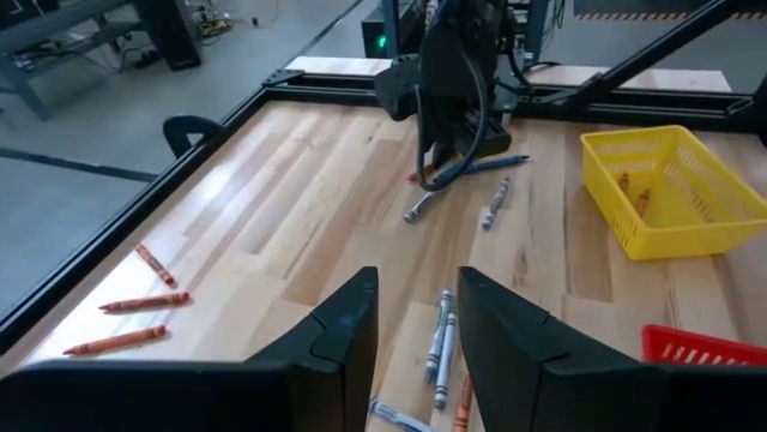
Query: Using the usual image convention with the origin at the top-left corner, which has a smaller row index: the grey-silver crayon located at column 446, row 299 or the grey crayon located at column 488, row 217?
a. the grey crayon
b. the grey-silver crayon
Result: a. the grey crayon
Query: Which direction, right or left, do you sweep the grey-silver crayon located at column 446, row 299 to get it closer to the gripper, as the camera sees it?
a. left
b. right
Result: a. left
